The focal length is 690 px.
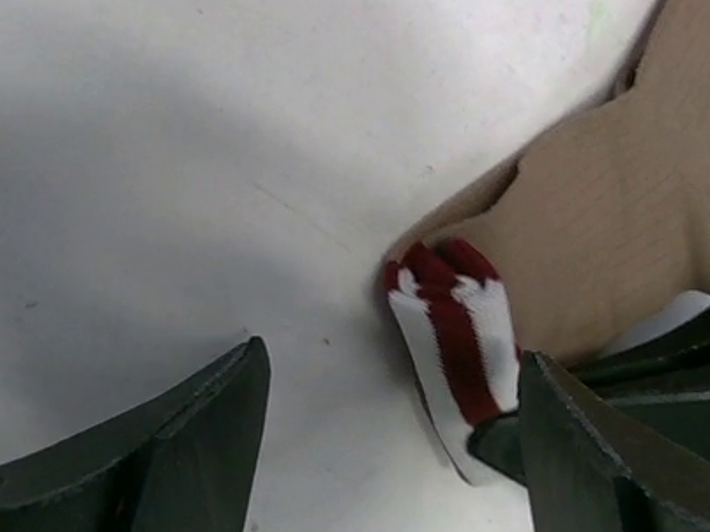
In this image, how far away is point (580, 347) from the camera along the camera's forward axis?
0.719 feet

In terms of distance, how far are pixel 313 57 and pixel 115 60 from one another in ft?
0.13

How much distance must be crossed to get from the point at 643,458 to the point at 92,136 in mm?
104

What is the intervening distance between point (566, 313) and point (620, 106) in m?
0.06

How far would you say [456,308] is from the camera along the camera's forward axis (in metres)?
0.16

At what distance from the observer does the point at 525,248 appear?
0.19m

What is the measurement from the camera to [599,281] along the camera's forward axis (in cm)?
21.3

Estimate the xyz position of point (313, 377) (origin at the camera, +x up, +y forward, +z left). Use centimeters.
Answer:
(-2.7, 17.0, 1.0)

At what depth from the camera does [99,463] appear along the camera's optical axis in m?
0.08

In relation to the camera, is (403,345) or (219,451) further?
(403,345)

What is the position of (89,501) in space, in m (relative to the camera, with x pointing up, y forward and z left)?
(-0.024, 0.073, 0.027)

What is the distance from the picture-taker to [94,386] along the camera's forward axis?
14.0 cm

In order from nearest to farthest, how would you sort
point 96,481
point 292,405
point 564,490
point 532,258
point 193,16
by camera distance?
point 96,481
point 564,490
point 193,16
point 292,405
point 532,258

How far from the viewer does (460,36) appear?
162 mm

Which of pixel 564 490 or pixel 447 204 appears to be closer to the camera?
pixel 564 490

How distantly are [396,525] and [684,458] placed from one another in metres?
0.13

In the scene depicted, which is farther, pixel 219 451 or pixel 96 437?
pixel 219 451

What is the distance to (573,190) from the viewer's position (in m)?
0.20

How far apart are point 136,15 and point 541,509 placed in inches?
4.42

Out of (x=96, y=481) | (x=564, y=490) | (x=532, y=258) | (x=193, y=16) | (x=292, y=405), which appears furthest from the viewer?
(x=532, y=258)

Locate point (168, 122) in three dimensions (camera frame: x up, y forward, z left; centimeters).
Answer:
(2.7, 13.3, 3.4)

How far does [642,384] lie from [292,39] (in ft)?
0.43

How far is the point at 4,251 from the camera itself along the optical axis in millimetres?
125
